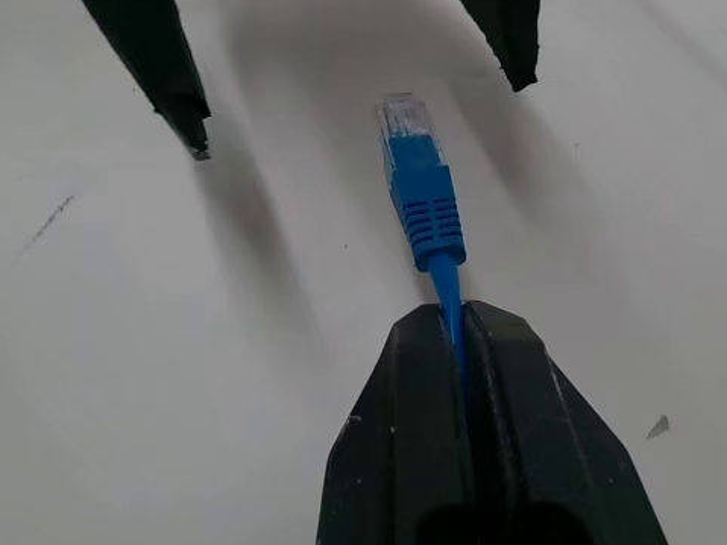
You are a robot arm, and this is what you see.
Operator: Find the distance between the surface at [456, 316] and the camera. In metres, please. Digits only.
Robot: 0.096
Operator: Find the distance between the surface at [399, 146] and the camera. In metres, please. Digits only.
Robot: 0.123
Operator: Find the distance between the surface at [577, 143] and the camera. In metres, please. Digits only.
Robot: 0.169
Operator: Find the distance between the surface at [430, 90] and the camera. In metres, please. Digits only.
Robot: 0.179
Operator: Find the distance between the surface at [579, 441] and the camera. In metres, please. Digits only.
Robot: 0.064
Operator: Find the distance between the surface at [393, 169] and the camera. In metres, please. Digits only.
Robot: 0.122
